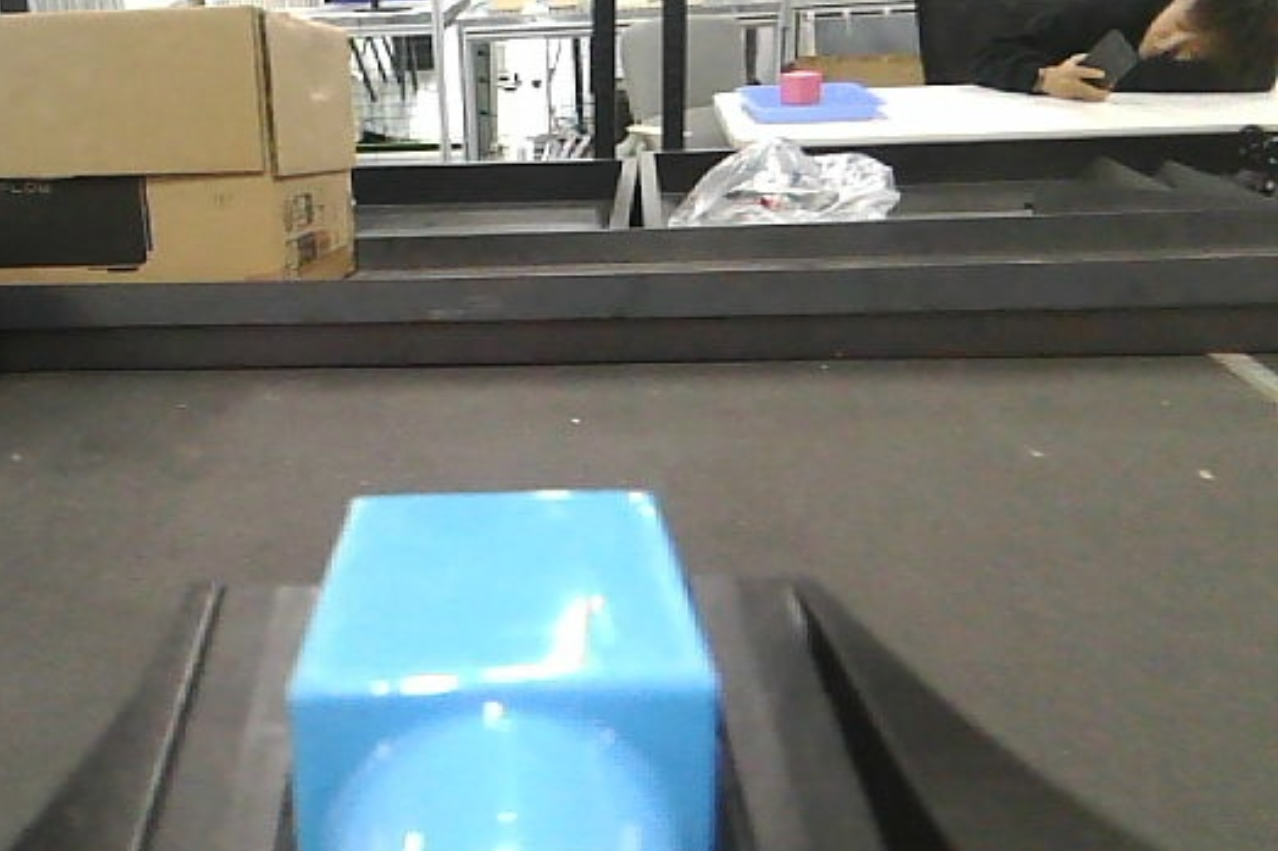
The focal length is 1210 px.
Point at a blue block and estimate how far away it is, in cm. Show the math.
Pixel: (506, 686)
Endpoints: (293, 727), (715, 727)
Span in pixels = 715 − 293 = 422 px
Real span ≈ 2.8 cm
Distance from the camera = focal length × real span ÷ span in pixels = 1210 × 2.8 ÷ 422 = 8.0 cm
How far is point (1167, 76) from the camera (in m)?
2.170
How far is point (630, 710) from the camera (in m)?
0.081
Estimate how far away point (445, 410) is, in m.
0.890
